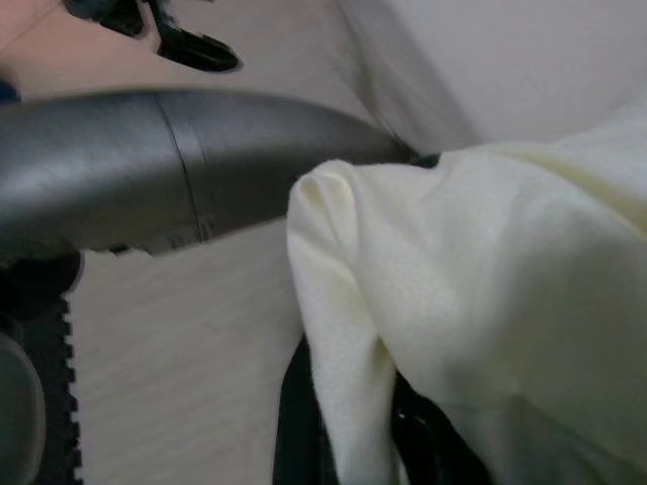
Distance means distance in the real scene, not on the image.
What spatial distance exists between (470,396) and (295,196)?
48mm

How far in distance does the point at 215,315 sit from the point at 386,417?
32.42 inches

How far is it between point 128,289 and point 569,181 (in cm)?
98.3

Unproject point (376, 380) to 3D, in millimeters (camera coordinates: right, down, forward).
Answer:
(8, 22, 64)

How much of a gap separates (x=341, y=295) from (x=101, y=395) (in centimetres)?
98.8

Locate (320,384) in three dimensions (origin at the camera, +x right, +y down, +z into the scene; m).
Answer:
(0.000, 0.023, 0.064)

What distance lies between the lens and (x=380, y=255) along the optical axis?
0.07 meters

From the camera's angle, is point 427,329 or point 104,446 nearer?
point 427,329

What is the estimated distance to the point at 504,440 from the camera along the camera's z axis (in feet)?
0.21

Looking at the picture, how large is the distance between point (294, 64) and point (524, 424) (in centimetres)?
94.9

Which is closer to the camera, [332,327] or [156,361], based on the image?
[332,327]

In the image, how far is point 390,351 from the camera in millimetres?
67

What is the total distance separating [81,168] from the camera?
20.0cm

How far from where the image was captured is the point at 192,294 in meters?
0.87

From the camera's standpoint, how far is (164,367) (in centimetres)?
84.5

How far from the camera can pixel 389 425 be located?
2.55 inches

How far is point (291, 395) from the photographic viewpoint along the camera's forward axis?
2.53 inches

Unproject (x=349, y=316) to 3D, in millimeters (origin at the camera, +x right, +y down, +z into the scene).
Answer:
(4, 13, 67)

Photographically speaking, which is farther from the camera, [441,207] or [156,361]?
[156,361]

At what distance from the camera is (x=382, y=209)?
0.07 m

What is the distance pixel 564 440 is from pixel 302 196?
0.06 metres
